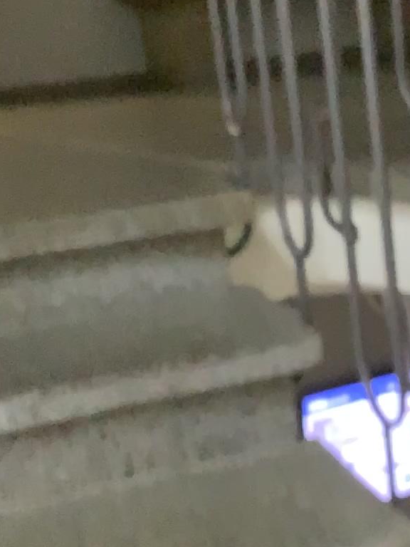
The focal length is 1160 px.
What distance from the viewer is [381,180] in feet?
5.49

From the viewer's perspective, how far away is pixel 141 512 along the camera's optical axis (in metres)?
1.46

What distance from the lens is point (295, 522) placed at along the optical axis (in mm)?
1381

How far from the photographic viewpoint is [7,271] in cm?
179

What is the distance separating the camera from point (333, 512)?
1.40 meters

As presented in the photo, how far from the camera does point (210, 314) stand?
5.45ft

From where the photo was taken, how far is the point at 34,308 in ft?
5.76

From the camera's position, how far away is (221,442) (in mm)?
1562

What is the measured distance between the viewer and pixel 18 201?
2.06 m

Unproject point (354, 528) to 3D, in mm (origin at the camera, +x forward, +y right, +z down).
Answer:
(1350, 176, 301)

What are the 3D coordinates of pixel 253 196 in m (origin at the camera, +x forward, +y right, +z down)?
(1.75, 0.07, -0.12)
